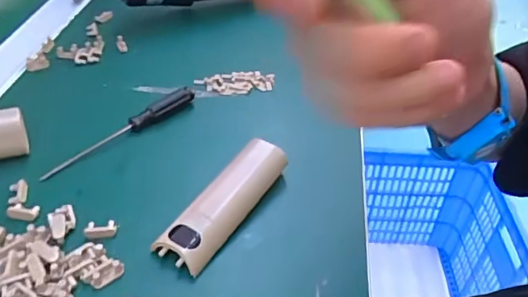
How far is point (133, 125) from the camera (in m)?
0.35
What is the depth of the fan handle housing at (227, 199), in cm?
30.5
